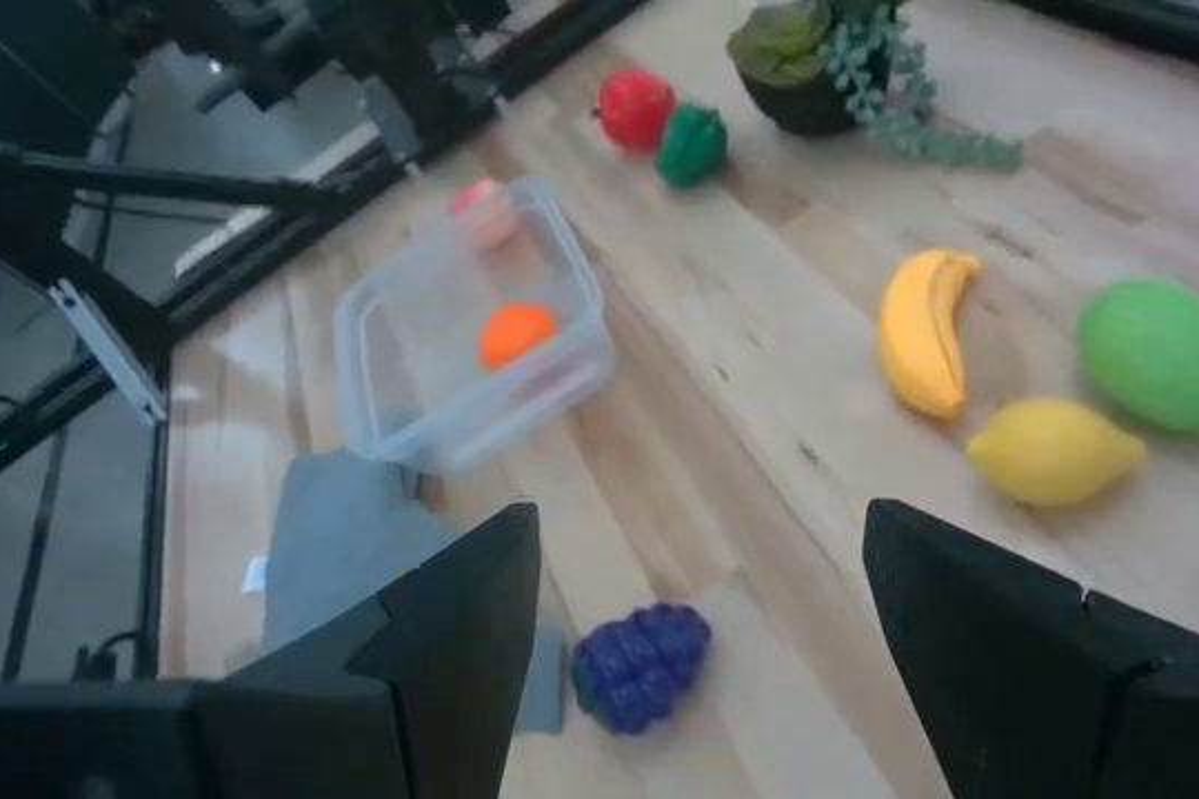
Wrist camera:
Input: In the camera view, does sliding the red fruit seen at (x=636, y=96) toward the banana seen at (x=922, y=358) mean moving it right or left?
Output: Right
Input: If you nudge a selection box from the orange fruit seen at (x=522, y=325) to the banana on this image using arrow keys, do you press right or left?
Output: Right
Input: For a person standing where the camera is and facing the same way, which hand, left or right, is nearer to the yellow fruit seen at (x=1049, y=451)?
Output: Right
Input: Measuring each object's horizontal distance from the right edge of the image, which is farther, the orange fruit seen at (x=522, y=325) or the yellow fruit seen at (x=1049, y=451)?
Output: The orange fruit
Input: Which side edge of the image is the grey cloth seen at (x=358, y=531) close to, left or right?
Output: Left
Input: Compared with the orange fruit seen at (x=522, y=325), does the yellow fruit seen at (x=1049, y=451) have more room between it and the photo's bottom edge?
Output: No
